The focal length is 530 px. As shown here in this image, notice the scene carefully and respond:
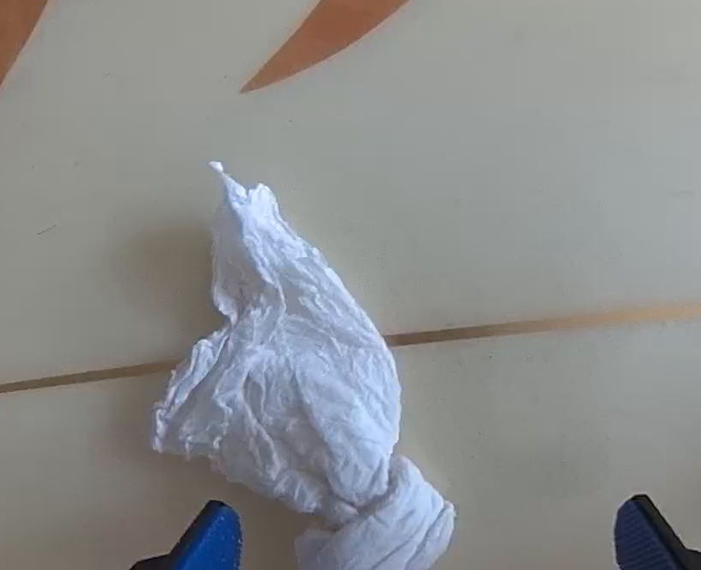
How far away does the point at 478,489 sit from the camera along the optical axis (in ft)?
0.434

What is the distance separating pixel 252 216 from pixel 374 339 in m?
0.044

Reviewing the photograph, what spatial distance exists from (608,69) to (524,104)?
0.033m

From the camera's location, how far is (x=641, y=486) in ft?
0.414

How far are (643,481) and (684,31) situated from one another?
5.98 inches

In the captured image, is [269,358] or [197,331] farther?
[197,331]

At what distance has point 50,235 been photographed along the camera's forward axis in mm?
159

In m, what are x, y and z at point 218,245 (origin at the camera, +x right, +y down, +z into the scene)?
(-0.036, -0.011, 0.141)

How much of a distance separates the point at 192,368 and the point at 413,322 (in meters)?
0.059

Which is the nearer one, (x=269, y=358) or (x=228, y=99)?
(x=269, y=358)

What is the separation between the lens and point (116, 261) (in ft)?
0.504

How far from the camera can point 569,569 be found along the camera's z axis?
126 millimetres

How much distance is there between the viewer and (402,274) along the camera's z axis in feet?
0.466

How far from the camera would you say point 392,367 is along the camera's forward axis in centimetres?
13.1

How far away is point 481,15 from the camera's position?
0.150 metres

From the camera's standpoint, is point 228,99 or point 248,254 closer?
point 248,254

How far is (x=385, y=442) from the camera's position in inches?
4.67

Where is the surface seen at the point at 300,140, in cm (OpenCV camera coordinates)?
(-1.5, -4.2, 15.1)

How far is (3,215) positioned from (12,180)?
13 millimetres

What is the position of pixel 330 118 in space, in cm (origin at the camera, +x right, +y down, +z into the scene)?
(-0.7, -4.9, 15.0)

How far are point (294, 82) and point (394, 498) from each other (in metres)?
0.121
